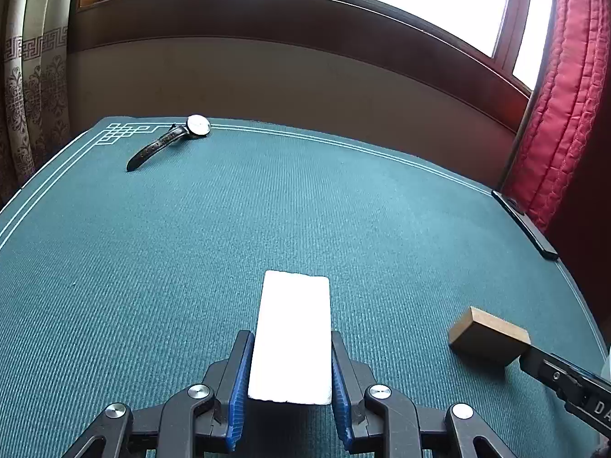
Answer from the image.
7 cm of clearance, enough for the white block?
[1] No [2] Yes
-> [2] Yes
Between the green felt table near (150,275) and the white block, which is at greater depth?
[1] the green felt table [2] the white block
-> [1] the green felt table
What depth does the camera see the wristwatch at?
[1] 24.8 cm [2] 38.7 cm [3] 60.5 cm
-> [1] 24.8 cm
